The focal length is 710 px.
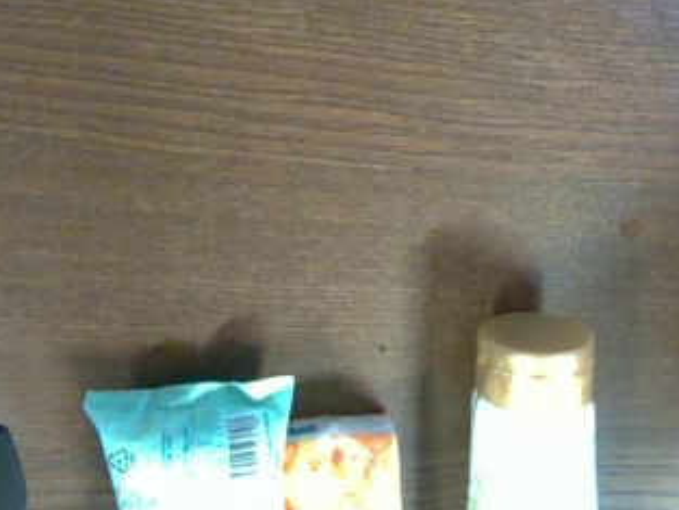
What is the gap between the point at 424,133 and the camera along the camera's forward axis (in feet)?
0.968

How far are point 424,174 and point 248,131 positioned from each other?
76mm

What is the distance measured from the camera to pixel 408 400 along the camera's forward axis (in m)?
0.320

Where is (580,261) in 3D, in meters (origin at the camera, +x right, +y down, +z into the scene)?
(0.109, 0.003, 0.314)

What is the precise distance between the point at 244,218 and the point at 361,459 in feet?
0.362

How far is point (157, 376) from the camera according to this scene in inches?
12.08

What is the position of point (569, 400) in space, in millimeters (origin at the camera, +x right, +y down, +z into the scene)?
(82, 51, 249)

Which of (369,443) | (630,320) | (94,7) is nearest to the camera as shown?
(94,7)

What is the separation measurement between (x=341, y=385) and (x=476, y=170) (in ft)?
0.365

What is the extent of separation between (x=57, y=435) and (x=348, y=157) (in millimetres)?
170

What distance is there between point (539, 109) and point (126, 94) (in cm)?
17.1

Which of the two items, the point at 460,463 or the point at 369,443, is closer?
the point at 369,443

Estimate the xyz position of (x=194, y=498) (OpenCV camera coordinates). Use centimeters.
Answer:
(-5.6, 9.3, 28.1)

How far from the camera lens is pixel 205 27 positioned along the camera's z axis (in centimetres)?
27.8

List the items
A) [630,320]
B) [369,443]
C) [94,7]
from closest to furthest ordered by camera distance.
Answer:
[94,7]
[369,443]
[630,320]

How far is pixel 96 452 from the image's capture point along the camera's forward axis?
312 millimetres

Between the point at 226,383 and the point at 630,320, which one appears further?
the point at 630,320

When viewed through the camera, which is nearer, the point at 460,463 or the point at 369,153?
the point at 369,153

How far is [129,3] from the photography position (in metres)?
0.274

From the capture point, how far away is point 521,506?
26.8 centimetres

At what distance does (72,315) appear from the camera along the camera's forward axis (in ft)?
0.978

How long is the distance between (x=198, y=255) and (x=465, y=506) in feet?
0.560

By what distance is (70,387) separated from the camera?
1.000 feet
